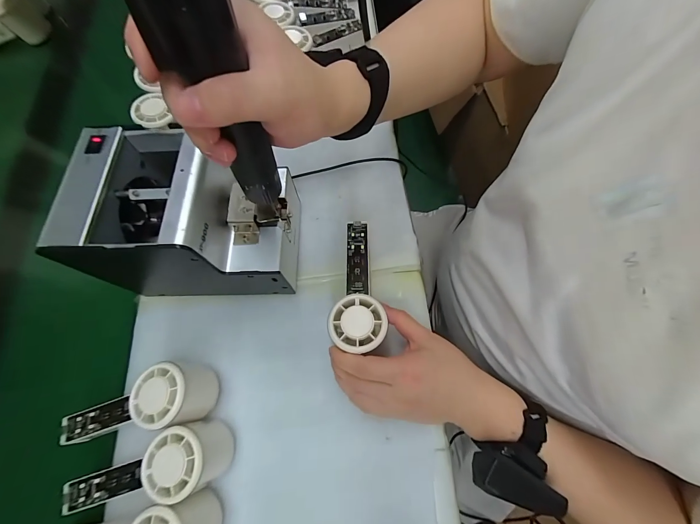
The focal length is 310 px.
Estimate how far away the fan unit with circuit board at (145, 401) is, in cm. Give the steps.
Endpoints: (61, 421), (219, 382)
Physical span ≈ 16.2 cm
Span in the image = √((219 - 61)² + (421 - 382)²) = 163 px
Distance from the camera = focal length × physical span / span in the image = 310 × 16.2 / 163 = 30.8 cm
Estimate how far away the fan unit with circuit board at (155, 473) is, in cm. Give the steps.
Endpoints: (64, 515), (228, 425)
Physical span ≈ 18.0 cm
Span in the image = √((228 - 64)² + (515 - 425)²) = 187 px
Distance from the camera = focal length × physical span / span in the image = 310 × 18.0 / 187 = 29.8 cm
